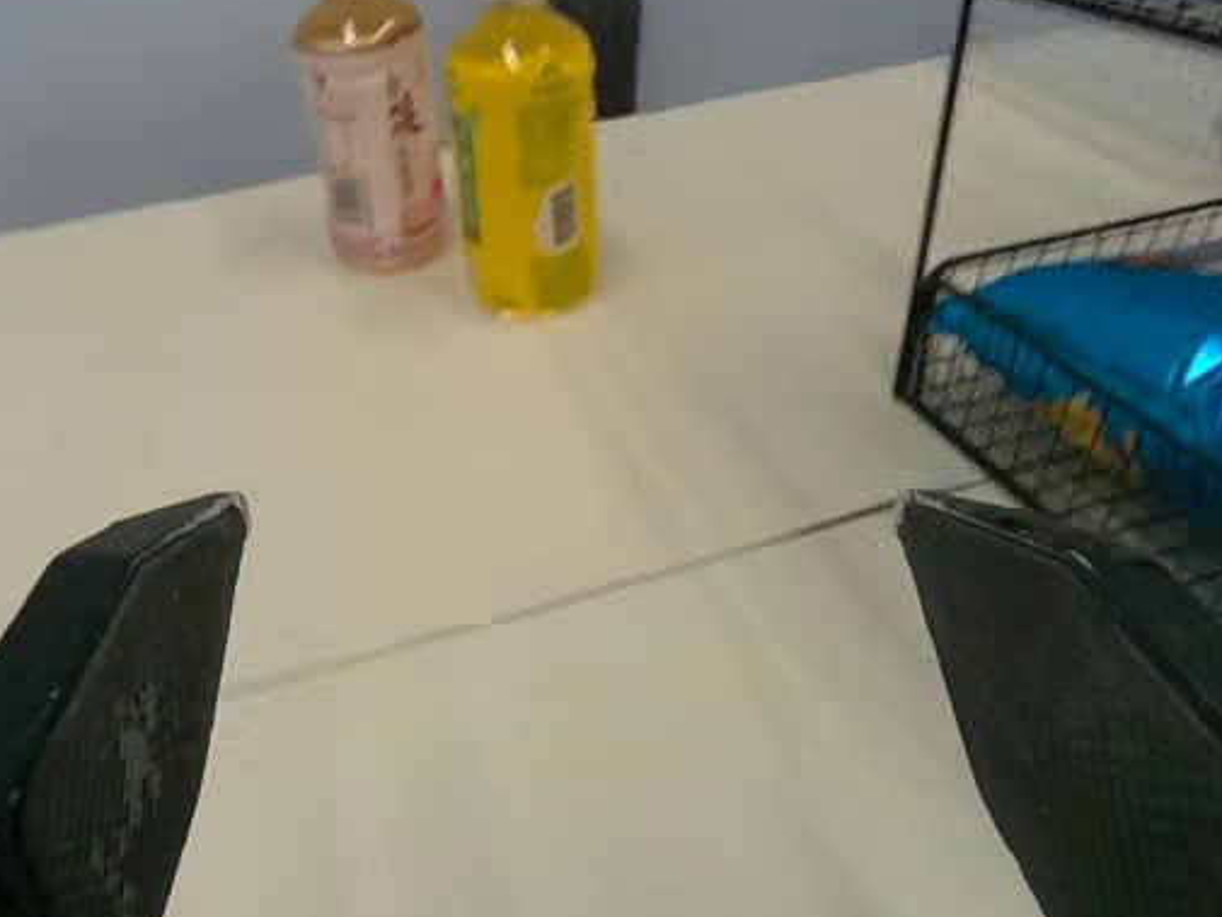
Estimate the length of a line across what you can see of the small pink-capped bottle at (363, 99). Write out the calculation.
Actual span ≈ 5.5 cm
Opposite edges: (312, 109), (430, 87)
Span in the image = √((430 - 312)² + (109 - 87)²) = 120 px
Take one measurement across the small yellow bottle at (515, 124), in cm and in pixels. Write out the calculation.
Actual span ≈ 5.7 cm
Opposite edges: (452, 127), (593, 122)
Span in the image = √((593 - 452)² + (127 - 122)²) = 141 px
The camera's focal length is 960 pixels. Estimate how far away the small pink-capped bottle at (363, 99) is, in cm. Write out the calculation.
Distance from the camera = focal length · actual span / span in the image = 960 · 5.5 / 120 = 44.0 cm
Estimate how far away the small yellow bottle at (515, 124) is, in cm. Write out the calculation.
Distance from the camera = focal length · actual span / span in the image = 960 · 5.7 / 141 = 38.8 cm
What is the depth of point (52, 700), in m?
0.061
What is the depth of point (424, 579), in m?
0.312
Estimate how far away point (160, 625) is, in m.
0.077
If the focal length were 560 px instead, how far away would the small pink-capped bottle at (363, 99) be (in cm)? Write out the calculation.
Distance from the camera = focal length · actual span / span in the image = 560 · 5.5 / 120 = 25.7 cm
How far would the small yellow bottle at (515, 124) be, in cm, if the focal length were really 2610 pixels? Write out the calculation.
Distance from the camera = focal length · actual span / span in the image = 2610 · 5.7 / 141 = 105.5 cm
